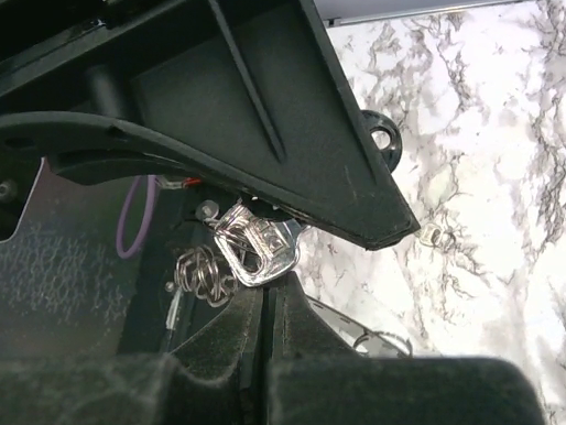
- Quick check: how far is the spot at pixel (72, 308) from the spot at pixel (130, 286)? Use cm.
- 7.8cm
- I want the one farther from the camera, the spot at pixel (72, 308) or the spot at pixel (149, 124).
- the spot at pixel (72, 308)
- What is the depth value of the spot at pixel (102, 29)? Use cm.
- 11.6cm
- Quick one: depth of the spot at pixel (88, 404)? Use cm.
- 3.1cm
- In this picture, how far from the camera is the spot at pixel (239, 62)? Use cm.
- 11.4cm
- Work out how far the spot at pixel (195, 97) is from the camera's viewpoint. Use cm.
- 12.3cm
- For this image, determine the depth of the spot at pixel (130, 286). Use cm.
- 51.4cm
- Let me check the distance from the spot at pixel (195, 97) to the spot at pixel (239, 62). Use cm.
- 1.7cm
